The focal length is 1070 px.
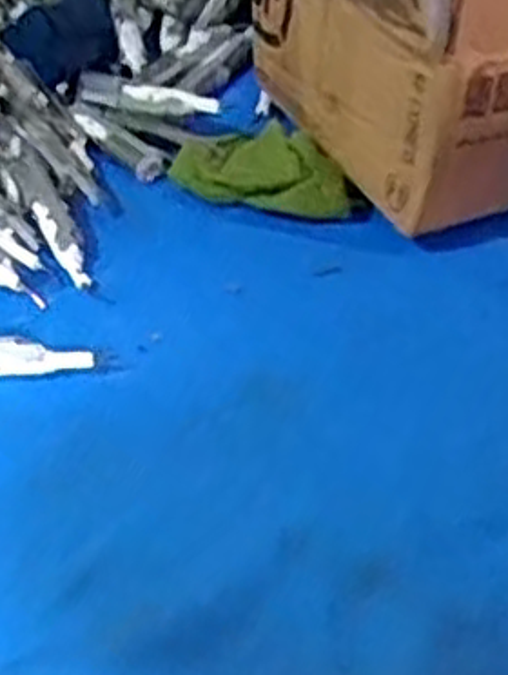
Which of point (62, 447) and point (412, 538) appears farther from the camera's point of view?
point (62, 447)

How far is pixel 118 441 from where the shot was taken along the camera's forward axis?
1.740 feet

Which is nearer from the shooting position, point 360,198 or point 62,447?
point 62,447

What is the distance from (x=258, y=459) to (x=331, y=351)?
0.258ft

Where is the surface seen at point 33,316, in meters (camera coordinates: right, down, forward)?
(-0.115, -0.009, 0.593)

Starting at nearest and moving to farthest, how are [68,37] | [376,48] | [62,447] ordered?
[62,447] → [376,48] → [68,37]

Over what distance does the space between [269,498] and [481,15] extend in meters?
0.251

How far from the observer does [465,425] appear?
1.693 feet

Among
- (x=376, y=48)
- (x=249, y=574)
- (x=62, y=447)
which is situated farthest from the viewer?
(x=376, y=48)

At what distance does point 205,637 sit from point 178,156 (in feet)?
1.059

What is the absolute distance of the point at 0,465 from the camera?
520mm

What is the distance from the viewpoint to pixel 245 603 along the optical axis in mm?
453

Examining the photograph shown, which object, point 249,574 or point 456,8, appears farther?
point 456,8

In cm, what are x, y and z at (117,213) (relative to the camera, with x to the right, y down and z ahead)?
(-7.9, -7.1, 66.6)

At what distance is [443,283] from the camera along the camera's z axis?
57.9 cm

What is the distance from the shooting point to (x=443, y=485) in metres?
0.490

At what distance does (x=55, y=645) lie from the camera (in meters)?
0.444

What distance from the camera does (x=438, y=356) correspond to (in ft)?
1.793

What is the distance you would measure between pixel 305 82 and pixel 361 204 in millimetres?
79

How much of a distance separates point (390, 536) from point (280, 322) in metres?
0.152

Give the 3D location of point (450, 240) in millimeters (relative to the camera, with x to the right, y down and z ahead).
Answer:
(111, -54, 608)

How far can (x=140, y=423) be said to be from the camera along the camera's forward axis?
0.539 m

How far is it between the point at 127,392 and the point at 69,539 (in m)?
0.097
